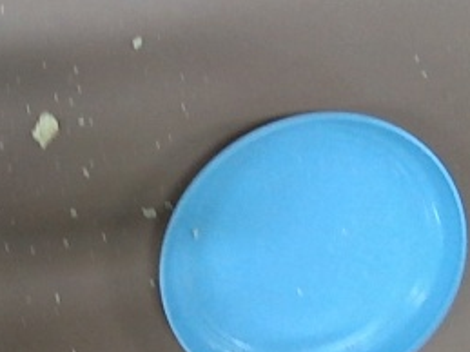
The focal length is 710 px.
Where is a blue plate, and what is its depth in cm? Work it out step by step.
Position in the image: (313, 265)
Edges: (162, 256), (465, 256)
Apparent size = 465 - 162 = 303 px
Actual size ≈ 19.8 cm
Depth = focal length * actual size / apparent size = 710 * 19.8 / 303 = 46.4 cm
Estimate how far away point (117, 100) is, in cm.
42.3
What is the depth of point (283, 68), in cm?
42.6
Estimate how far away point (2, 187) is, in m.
0.433
